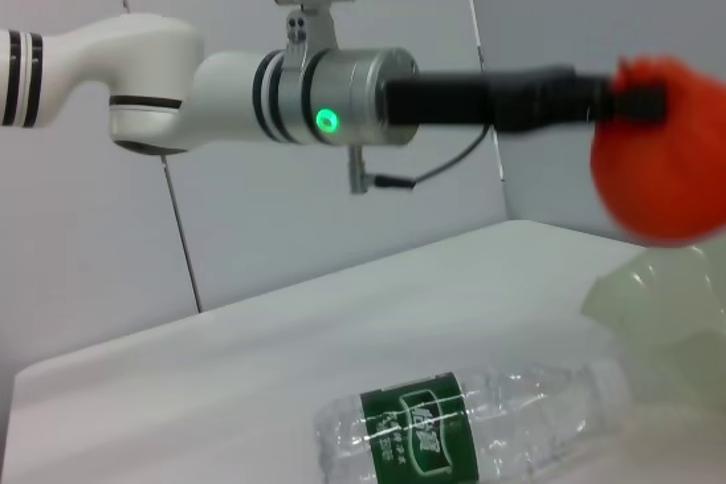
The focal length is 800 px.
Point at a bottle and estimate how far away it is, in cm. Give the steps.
Position in the image: (482, 424)
Opposite edges: (316, 441), (620, 415)
Size in pixels = √((620 - 316)² + (441 - 415)²) = 305 px
Real size ≈ 17.0 cm
Distance = focal length × real size / size in pixels = 800 × 17.0 / 305 = 44.6 cm
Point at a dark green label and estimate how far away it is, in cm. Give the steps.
Position in the image: (417, 423)
Opposite edges: (372, 447), (469, 426)
Size in pixels = √((469 - 372)² + (447 - 426)²) = 99 px
Real size ≈ 5.3 cm
Distance = focal length × real size / size in pixels = 800 × 5.3 / 99 = 42.8 cm
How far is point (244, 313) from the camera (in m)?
0.852
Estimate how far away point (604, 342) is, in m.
0.608
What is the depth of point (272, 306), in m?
0.861
